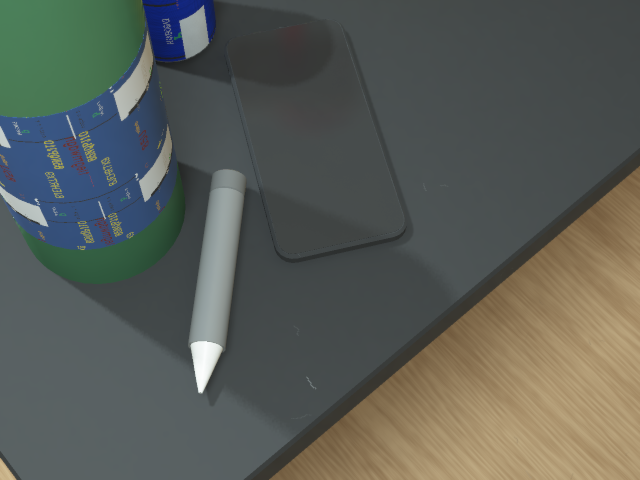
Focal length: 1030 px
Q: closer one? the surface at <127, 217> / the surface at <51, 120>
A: The surface at <51, 120>
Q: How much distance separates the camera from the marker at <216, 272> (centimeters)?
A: ~52.4 cm
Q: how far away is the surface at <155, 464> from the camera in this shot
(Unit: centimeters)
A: ~49.8 cm
